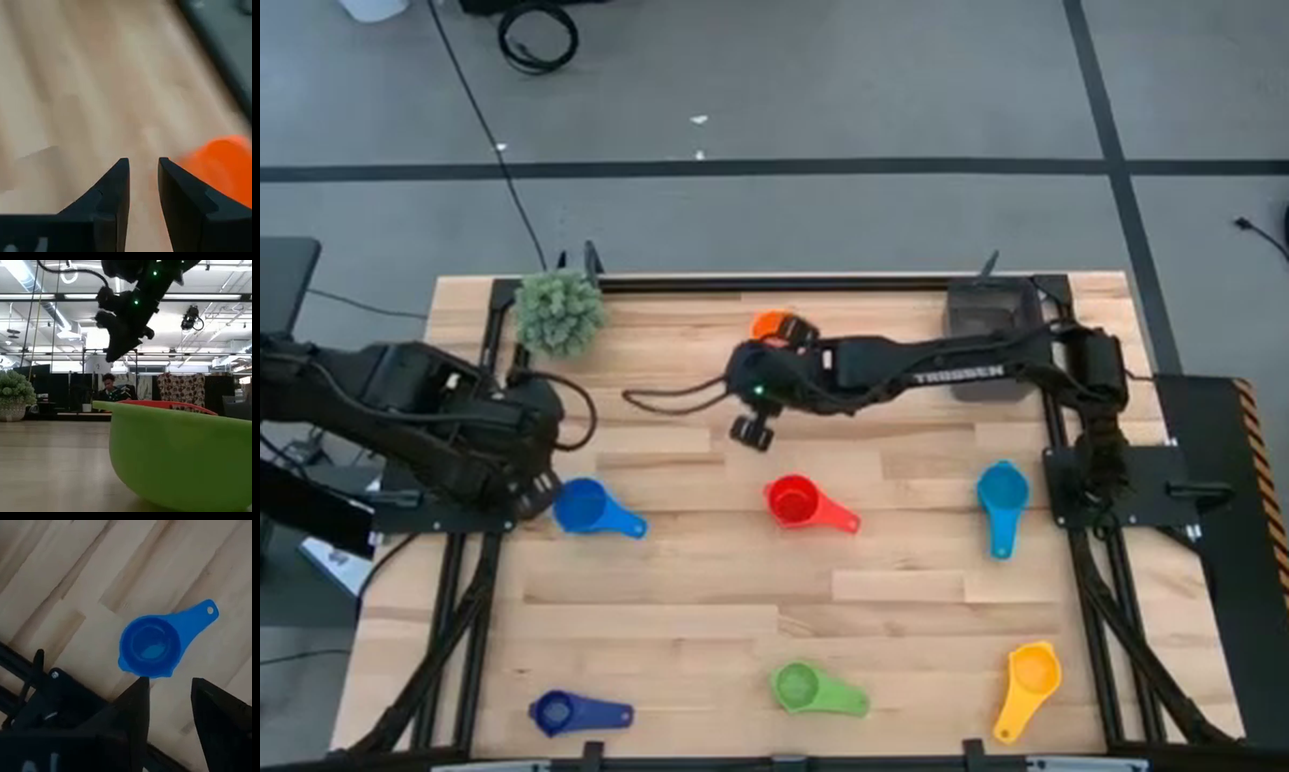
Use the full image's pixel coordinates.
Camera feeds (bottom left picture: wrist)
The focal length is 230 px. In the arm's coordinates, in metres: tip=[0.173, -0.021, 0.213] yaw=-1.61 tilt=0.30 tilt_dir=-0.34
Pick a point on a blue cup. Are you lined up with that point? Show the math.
Blue cup: pixel (155, 646)
Where the gripper would land: (146, 651)
Gap right in the picture ≈ 0.013 m
Gap up in the picture ≈ 0.009 m
Picture right, in the arm's axes = (cos(yaw), sin(yaw)) = (cos(-1.61), sin(-1.61)) = (-0.039, -0.999)
Picture up, in the arm's axes = (-sin(yaw), cos(yaw)) = (0.999, -0.039)
Move = gap right × picture right + gap up × picture up = 0.013 × (-0.039, -0.999) + 0.009 × (0.999, -0.039) = (0.008, -0.013) m
Target = tip + move = (0.173, -0.021) + (0.008, -0.013) = (0.181, -0.034) m
Distance to move = √(0.008² + (-0.013)²) = 0.015 m
Lined up (within 0.02 m)? 0.015 < 0.02, so yes
